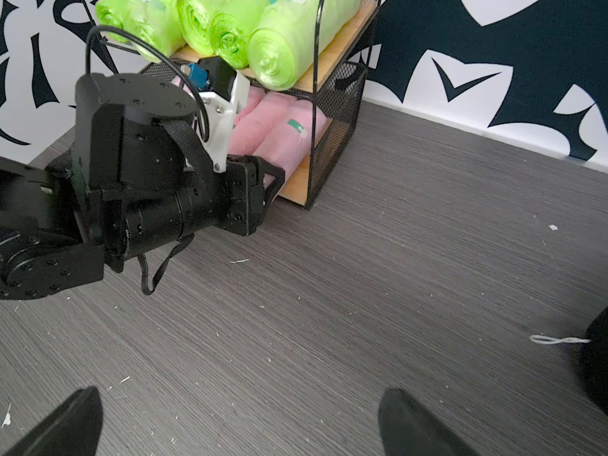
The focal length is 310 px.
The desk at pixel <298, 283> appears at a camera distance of 0.36 meters.
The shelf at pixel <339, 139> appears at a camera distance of 0.46 meters.
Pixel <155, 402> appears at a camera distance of 0.29 meters.
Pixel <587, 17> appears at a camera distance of 0.40 meters.
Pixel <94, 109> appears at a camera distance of 0.15 meters.
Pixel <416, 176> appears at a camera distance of 0.45 meters.
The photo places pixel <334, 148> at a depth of 0.45 meters.
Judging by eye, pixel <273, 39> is 0.24 meters from the camera.
